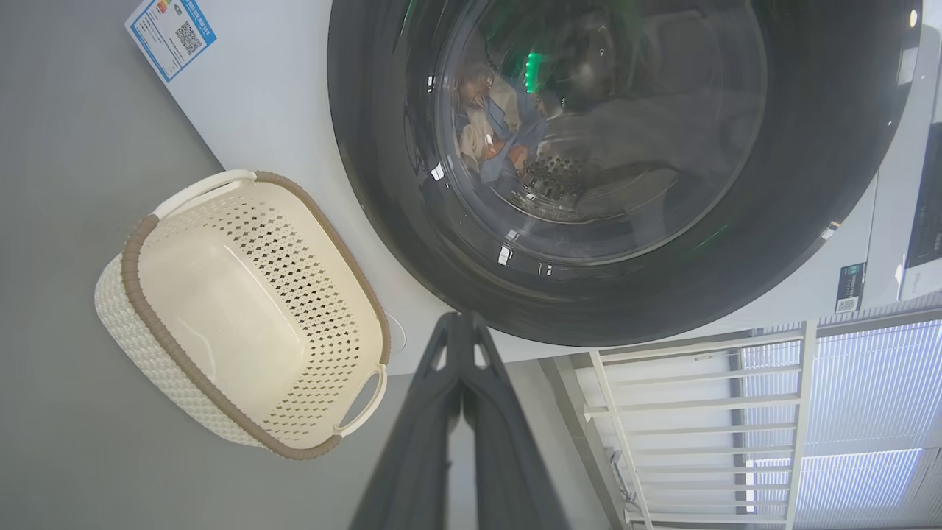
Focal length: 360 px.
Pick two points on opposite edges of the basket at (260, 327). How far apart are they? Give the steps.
Real size ≈ 27.9 cm
Edges: (161, 205), (347, 434)
Size in pixels = √((347 − 161)² + (434 − 205)²) = 295 px
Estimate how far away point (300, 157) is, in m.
0.408
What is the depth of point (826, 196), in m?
0.269
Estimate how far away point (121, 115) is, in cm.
37.1
